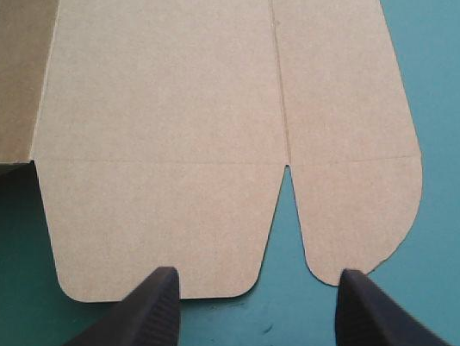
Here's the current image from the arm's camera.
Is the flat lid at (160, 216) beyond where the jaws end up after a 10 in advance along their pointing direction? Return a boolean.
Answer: False
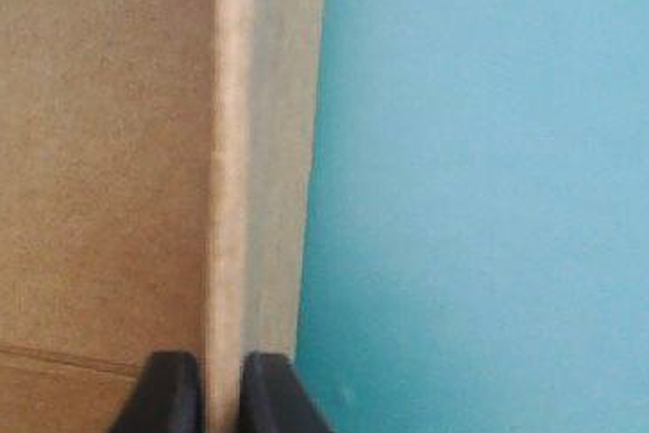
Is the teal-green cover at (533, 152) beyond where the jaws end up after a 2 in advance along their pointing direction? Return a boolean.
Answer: True
